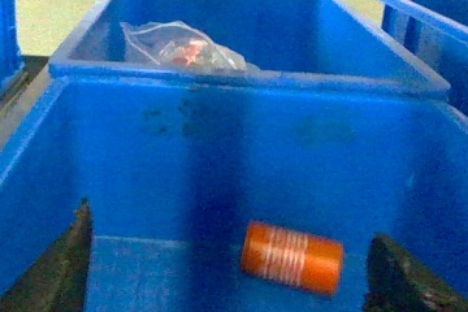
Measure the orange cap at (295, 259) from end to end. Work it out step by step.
Actual span ~ 7.6 cm
Opposite edges: (244, 246), (341, 271)
Span in pixels = sqrt((341 - 244)**2 + (271 - 246)**2) = 100 px
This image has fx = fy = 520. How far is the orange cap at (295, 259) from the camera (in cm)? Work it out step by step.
Distance = focal length * actual span / span in pixels = 520 * 7.6 / 100 = 39.5 cm
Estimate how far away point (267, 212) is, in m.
0.46
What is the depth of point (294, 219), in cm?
46.1
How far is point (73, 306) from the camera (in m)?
0.09
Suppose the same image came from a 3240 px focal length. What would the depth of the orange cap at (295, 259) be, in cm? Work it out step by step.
Distance = focal length * actual span / span in pixels = 3240 * 7.6 / 100 = 246.2 cm
